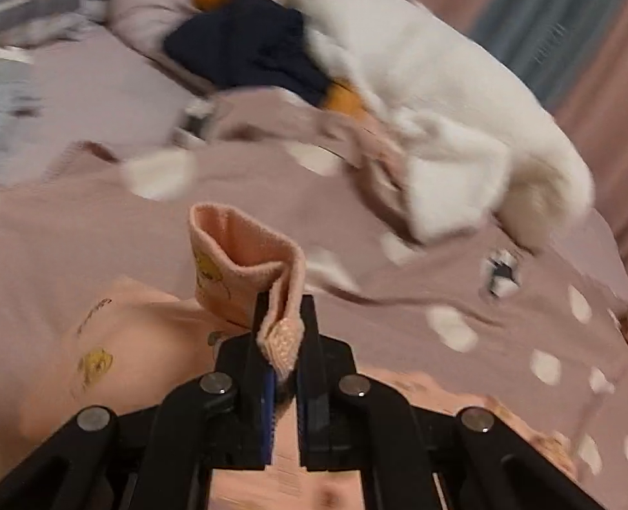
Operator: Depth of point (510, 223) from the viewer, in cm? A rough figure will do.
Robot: 57 centimeters.
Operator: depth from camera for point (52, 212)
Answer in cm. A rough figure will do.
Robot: Estimated at 25 centimeters.
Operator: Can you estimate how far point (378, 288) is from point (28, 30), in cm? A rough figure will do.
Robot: My estimate is 52 centimeters.
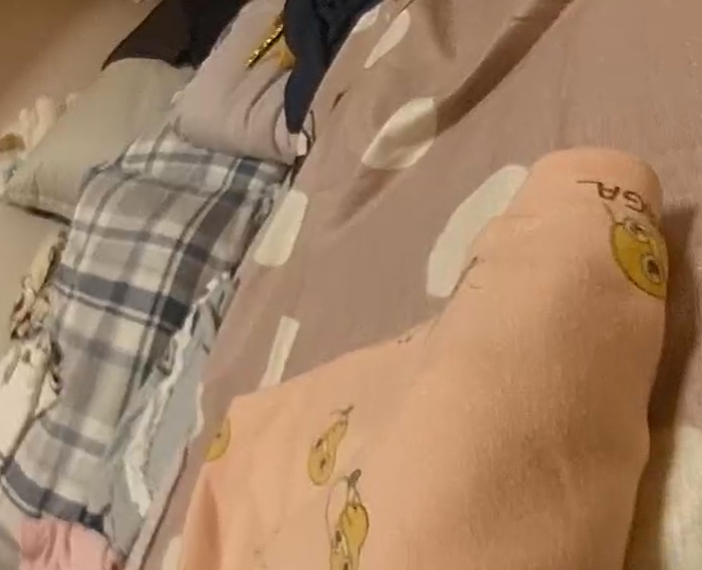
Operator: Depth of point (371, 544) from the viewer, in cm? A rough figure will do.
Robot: 9 centimeters.
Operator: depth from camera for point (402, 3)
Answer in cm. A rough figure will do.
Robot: Estimated at 49 centimeters.
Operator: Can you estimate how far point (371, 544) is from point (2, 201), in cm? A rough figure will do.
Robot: My estimate is 135 centimeters.
